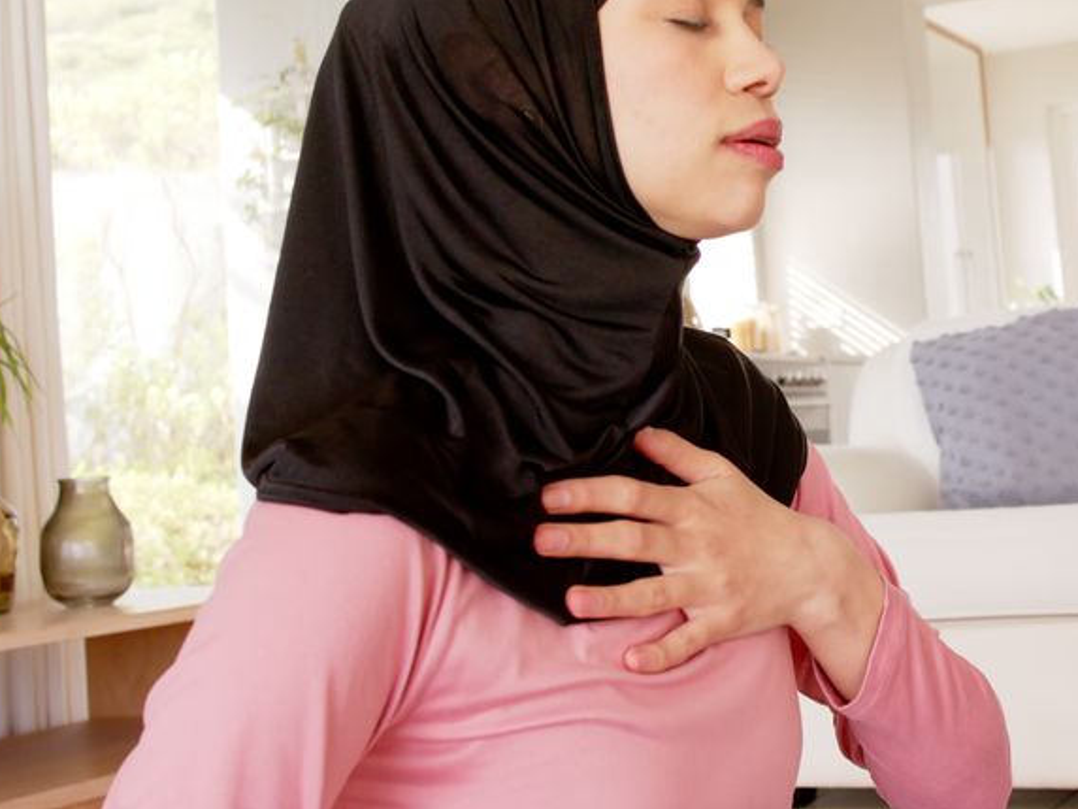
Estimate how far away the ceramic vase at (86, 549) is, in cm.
268.8
